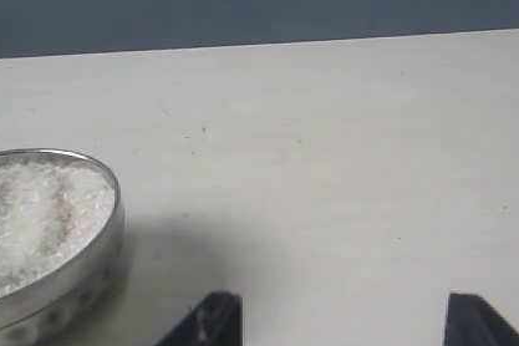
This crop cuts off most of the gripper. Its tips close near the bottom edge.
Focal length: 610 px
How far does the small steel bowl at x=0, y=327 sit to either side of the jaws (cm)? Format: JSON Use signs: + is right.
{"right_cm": -15.7}
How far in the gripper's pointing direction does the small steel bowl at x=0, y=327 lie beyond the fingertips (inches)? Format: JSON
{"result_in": 5.5}
